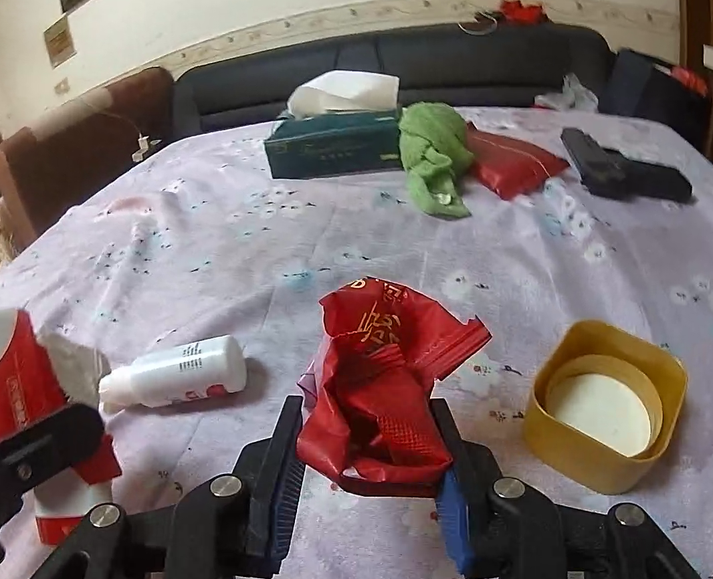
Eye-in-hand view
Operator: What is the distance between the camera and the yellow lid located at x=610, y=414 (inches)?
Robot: Around 6.2 inches.
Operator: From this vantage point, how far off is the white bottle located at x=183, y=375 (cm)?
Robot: Around 19.4 centimetres.
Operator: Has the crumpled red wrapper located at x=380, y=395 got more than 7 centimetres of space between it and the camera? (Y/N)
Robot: Y.
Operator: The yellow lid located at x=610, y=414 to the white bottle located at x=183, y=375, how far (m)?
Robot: Around 0.210 metres.
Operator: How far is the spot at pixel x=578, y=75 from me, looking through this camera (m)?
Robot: Around 1.085 metres.
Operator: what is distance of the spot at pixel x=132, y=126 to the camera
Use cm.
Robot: Around 155.0 centimetres.
